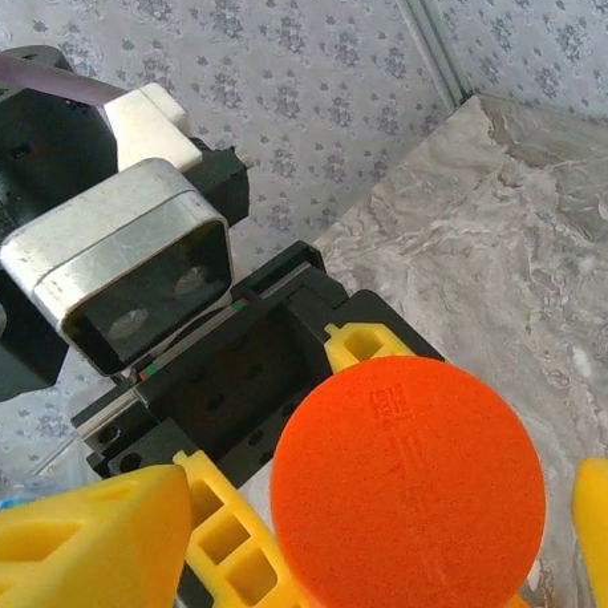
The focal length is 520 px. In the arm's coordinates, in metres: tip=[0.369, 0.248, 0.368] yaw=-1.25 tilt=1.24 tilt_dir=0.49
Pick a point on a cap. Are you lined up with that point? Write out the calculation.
Cap: at (408, 481)
Going straight down, the gripper lands at: (382, 486)
Gap right in the picture: about 0.006 m
Gap up in the picture: about -0.001 m
Picture right, in the arm's axes = (cos(yaw), sin(yaw)) = (cos(-1.25), sin(-1.25)) = (0.315, -0.949)
Picture up, in the arm's axes = (-sin(yaw), cos(yaw)) = (0.949, 0.315)
Move = gap right * picture right + gap up * picture up = 0.006 * (0.315, -0.949) + (-0.001) * (0.949, 0.315) = (0.001, -0.006) m
Target = tip + move = (0.369, 0.248) + (0.001, -0.006) = (0.370, 0.242) m
Distance to move = sqrt(0.001^2 + (-0.006)^2) = 0.006 m
Lined up (within 0.02 m)? 0.006 < 0.02, so yes
